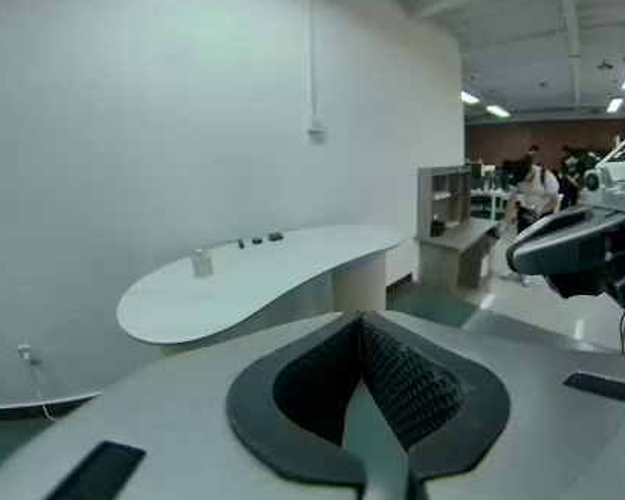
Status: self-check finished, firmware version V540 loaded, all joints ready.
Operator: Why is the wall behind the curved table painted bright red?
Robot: It isn't red; it's white.
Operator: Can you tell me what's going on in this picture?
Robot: A dark gripper is in front of a curved white table with a few small items on it, beside a pale wall, with people and desks in a large room in the background.
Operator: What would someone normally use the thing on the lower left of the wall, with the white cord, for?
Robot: Supplying electrical power
Operator: Measure the straight-line distance from the spot at pixel x=171, y=202 to the point located at x=199, y=260. Give it in feet. Return JSON.
Robot: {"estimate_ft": 1.2}
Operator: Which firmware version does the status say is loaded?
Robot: V540
Operator: What's the distance to the point located at x=199, y=260 from the camera position, in feet? Return JSON.
Robot: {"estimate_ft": 2.6}
Operator: I'd like the distance from the camera to the spot at pixel x=211, y=11. Give it in feet. Return JSON.
Robot: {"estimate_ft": 2.3}
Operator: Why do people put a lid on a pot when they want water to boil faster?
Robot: The lid traps heat and steam, so the water warms up more quickly.
